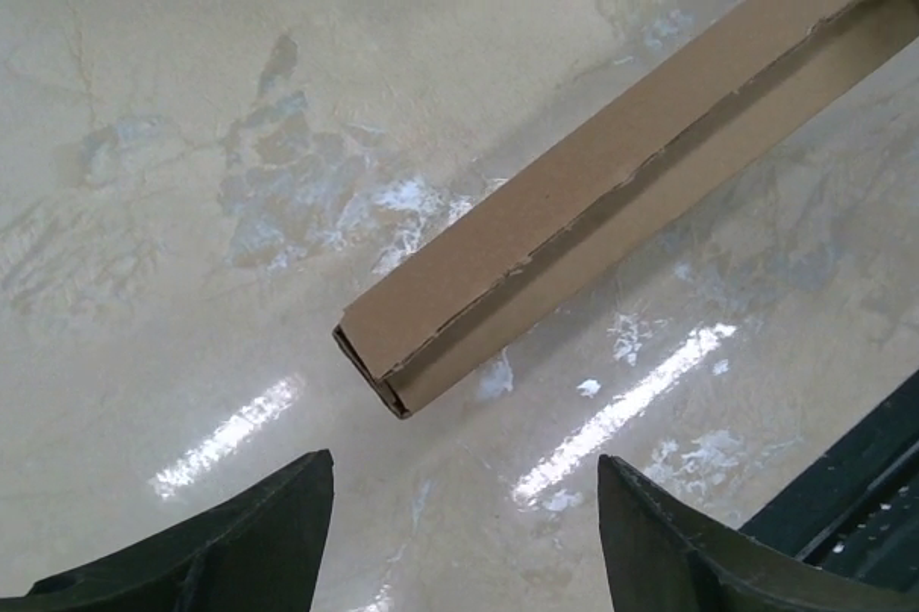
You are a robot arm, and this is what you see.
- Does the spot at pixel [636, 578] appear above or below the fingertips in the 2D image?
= below
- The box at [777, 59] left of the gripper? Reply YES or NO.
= NO
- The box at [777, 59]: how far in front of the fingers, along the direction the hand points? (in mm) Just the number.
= 86
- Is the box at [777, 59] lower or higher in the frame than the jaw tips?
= higher
